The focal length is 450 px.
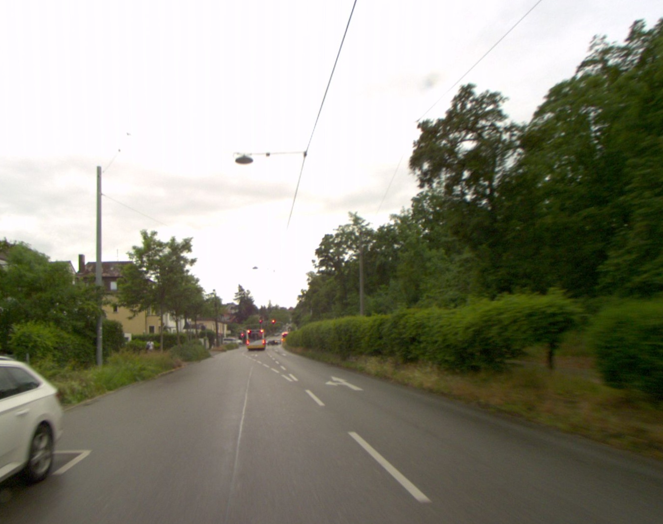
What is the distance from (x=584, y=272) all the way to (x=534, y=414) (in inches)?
601

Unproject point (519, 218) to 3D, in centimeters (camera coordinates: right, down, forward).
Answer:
(685, -148, 1958)

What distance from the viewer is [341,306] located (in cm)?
6116

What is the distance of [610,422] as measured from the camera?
24.2 ft

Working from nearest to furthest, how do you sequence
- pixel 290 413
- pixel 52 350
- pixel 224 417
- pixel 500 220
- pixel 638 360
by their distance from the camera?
1. pixel 638 360
2. pixel 224 417
3. pixel 290 413
4. pixel 52 350
5. pixel 500 220

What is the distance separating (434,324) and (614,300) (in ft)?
22.6

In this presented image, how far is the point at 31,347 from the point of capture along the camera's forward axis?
15.4 m

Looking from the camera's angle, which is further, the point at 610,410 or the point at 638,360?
the point at 610,410

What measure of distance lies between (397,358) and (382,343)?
1.84m

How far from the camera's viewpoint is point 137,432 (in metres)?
7.42

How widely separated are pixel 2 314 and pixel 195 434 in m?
21.3

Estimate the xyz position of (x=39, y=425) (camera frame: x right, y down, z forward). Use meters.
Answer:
(-3.31, 1.81, 4.39)

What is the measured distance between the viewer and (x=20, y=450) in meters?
3.92

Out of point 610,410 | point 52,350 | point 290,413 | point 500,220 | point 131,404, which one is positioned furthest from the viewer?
point 500,220

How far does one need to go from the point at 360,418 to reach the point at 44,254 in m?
19.7

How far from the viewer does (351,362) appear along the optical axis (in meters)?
24.2

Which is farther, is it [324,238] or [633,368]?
[324,238]

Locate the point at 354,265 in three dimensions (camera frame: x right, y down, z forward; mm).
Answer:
(2557, 675, 64342)

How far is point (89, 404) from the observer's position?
10624 mm

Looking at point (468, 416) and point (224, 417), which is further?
point (468, 416)

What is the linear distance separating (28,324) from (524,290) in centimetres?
2189

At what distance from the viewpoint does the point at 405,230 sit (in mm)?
51191

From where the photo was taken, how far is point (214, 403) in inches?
429
